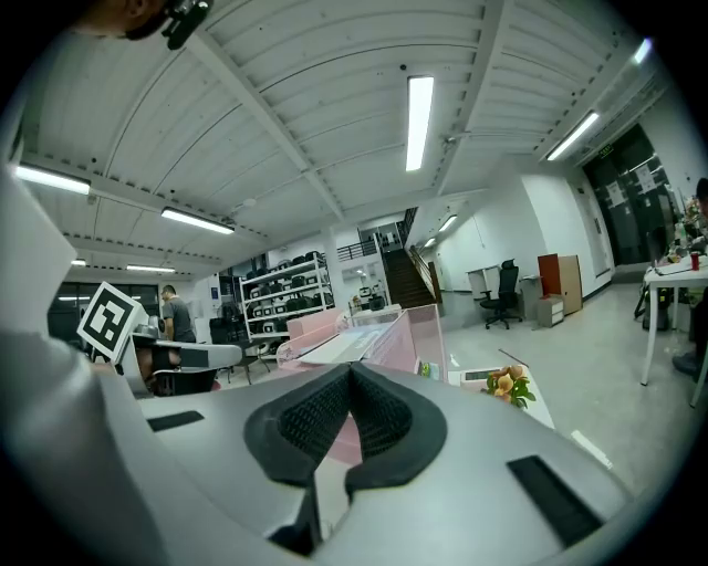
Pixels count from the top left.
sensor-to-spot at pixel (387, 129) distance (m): 1.54
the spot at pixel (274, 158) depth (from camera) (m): 1.64
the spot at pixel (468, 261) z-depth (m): 4.22
